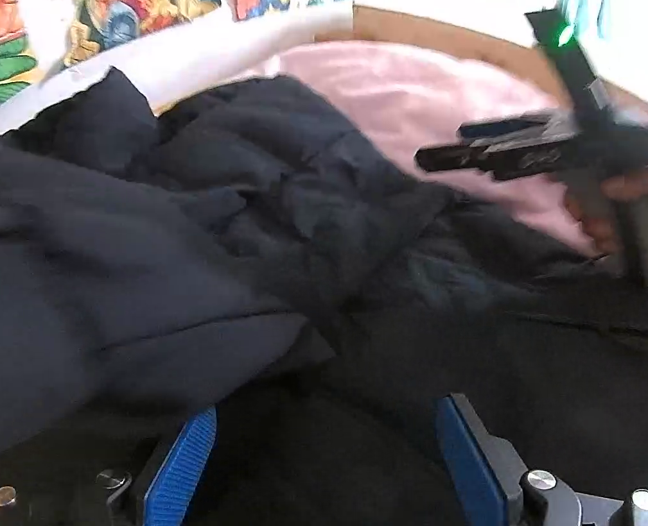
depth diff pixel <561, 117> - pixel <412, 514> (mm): 60
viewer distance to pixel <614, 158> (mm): 184
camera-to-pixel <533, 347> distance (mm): 188
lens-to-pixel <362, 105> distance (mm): 391
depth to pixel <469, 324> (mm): 217
